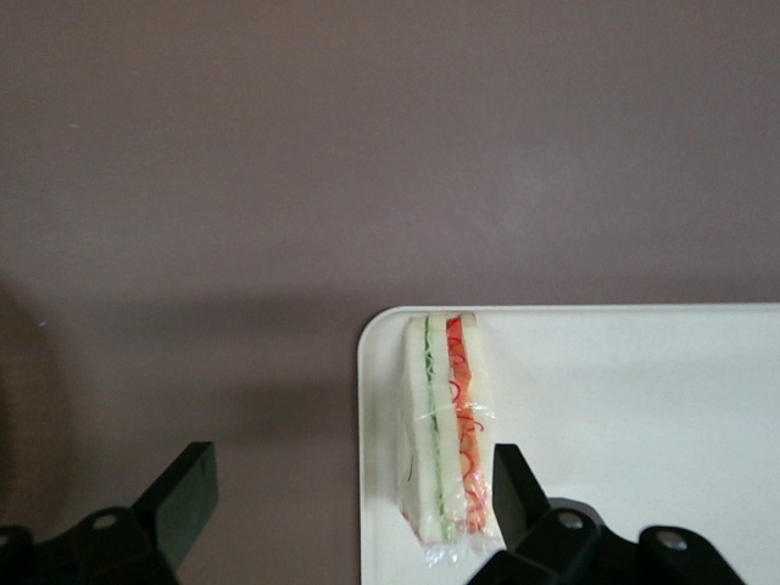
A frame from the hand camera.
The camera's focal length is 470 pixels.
How far ahead of the fingertips is the cream tray located at (633, 413), measured along the gripper's pointing direction? No need to be exact. Reply in plain English.
Approximately 18 centimetres.

I need the distance between the fingertips and the sandwich located at (446, 425). No need to be exact. Reply in plain English.
roughly 13 centimetres

Which way is the cream tray located at (633, 413), left or right of the gripper jaws? Reply in plain English.
Right for the cream tray located at (633, 413).

